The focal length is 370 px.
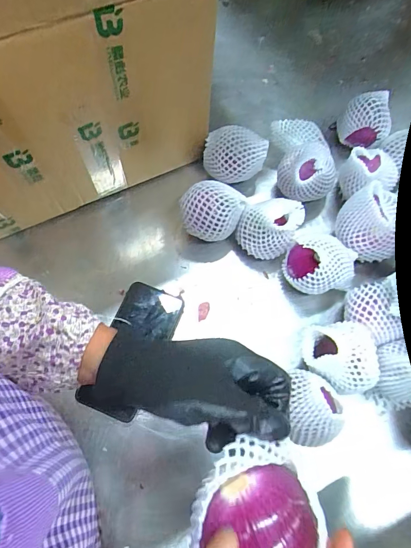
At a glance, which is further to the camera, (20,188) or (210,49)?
(20,188)

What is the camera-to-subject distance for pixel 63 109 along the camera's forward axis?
39.0cm

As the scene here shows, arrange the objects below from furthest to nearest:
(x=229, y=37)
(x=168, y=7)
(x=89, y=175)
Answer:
(x=229, y=37) > (x=89, y=175) > (x=168, y=7)

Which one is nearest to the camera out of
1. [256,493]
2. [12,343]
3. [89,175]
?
[256,493]

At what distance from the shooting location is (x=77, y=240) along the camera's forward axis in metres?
0.546

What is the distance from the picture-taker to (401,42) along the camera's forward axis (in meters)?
0.679

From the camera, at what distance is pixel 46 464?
0.827 ft

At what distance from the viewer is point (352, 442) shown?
1.612 feet

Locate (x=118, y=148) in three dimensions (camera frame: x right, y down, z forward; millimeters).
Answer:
(-112, -160, 470)

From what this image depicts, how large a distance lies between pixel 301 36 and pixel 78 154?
489mm

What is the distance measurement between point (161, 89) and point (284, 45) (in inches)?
13.86

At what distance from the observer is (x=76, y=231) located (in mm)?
554

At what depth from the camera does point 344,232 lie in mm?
504

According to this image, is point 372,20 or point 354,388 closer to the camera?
point 354,388

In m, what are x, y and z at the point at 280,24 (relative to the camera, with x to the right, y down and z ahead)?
(0.137, -0.455, 0.669)

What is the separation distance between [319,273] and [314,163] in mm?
146

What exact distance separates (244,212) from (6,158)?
11.31 inches

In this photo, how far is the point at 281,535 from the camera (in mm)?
231

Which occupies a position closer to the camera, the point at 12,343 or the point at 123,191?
the point at 12,343

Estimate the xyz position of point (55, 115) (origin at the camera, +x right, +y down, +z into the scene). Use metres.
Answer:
(-0.161, -0.170, 0.395)

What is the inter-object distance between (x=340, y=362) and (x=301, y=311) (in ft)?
0.371

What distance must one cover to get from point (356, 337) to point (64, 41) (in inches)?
16.37

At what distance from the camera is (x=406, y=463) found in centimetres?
45.8
